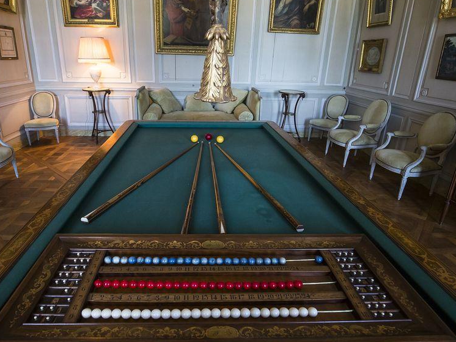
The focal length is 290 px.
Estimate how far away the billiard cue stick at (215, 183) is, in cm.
125.0
